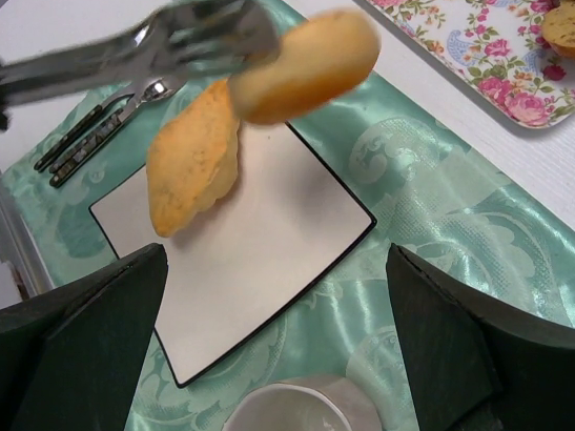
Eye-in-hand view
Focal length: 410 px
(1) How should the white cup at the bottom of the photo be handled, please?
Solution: Gently, keeping it upright
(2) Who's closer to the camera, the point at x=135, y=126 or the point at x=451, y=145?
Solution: point at x=451, y=145
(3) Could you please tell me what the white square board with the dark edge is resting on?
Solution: A green patterned tablecloth
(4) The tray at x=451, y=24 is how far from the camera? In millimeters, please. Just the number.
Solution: 369
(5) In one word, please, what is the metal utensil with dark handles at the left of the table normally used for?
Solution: Gripping
